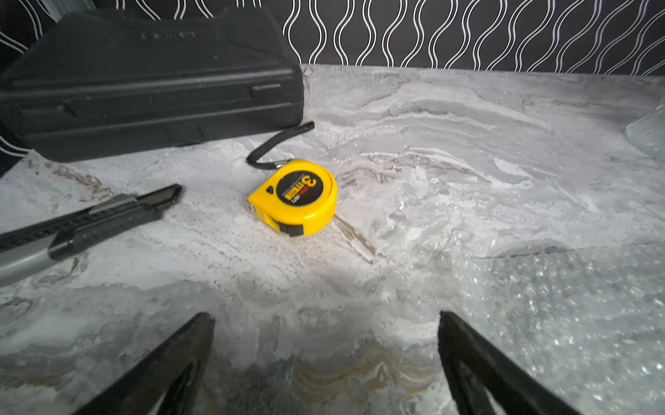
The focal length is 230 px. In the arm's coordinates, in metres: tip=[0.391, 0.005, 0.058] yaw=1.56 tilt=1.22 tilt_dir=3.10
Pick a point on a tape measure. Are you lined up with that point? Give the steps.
Tape measure: pixel (293, 197)
Where the gripper would land if lowered vertically: (322, 356)
Gap right in the picture ≈ -0.024 m
Gap up in the picture ≈ 0.087 m
Picture right, in the arm's axes = (cos(yaw), sin(yaw)) = (cos(1.56), sin(1.56)) = (0.011, 1.000)
Picture up, in the arm's axes = (-sin(yaw), cos(yaw)) = (-1.000, 0.011)
Move = gap right × picture right + gap up × picture up = -0.024 × (0.011, 1.000) + 0.087 × (-1.000, 0.011) = (-0.087, -0.023) m
Target = tip + move = (0.391, 0.005) + (-0.087, -0.023) = (0.304, -0.018) m
Distance to move = √((-0.087)² + (-0.023)²) = 0.090 m
Lined up (within 0.02 m)? 0.090 ≥ 0.02, so no
